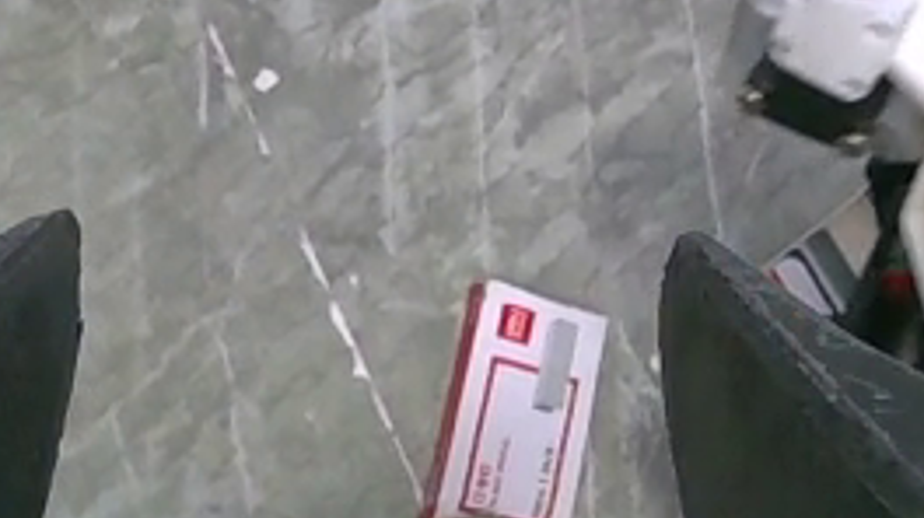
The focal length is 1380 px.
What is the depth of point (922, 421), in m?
0.091
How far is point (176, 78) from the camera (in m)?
0.380
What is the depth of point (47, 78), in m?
0.369
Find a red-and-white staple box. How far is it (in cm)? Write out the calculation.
Position in the image: (519, 411)
Endpoints: (444, 400), (585, 430)
Size in the image = √((585 − 444)² + (430 − 400)²) = 144 px
Physical size ≈ 4.1 cm
Distance from the camera = focal length × physical size / size in the image = 1380 × 4.1 / 144 = 39.3 cm
